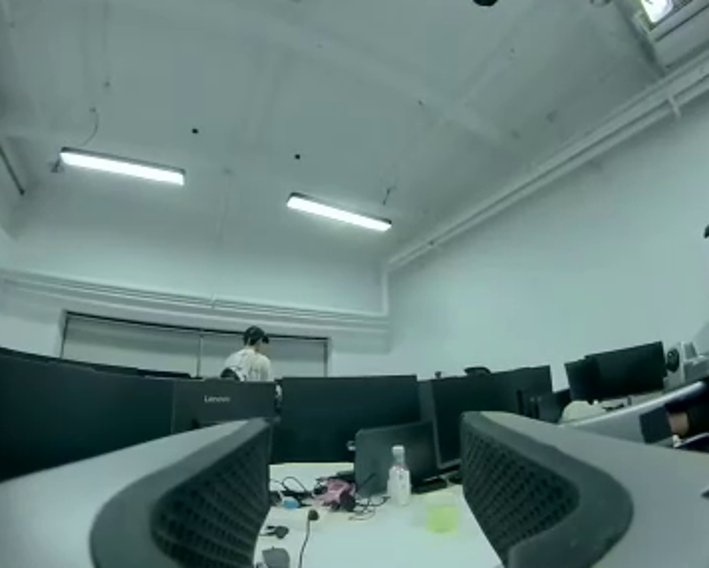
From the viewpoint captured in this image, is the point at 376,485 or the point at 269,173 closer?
the point at 376,485

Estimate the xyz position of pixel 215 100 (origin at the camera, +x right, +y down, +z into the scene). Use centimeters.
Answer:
(-126.8, -164.6, 231.4)

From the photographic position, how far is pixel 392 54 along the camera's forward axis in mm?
1962

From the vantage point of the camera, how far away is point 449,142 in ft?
9.34

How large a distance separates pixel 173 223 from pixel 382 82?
9.878 ft

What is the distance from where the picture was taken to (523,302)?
2.76 m

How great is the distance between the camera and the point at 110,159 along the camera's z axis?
6.745ft

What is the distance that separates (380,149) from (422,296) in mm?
2035

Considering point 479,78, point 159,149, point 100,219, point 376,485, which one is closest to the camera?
point 376,485

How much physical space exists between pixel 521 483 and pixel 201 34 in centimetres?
283.5

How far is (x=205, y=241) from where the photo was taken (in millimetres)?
3646

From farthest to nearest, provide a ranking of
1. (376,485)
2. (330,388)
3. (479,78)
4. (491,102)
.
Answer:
(491,102) > (479,78) > (330,388) > (376,485)

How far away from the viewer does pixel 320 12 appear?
165.1 centimetres

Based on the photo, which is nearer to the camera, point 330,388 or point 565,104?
point 330,388

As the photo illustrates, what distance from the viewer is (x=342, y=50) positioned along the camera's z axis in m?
1.88

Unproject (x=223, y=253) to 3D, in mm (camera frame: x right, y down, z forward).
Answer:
(-1702, -392, 3719)

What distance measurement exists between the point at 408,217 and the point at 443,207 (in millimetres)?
517

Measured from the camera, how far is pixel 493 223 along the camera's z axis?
125.69 inches

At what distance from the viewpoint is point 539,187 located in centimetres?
253.6

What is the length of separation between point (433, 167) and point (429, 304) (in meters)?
1.75

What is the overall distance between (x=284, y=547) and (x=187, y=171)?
352.9 cm

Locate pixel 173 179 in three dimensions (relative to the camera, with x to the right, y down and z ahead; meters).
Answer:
(-1.628, -0.923, 2.387)

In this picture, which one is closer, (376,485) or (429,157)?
(376,485)
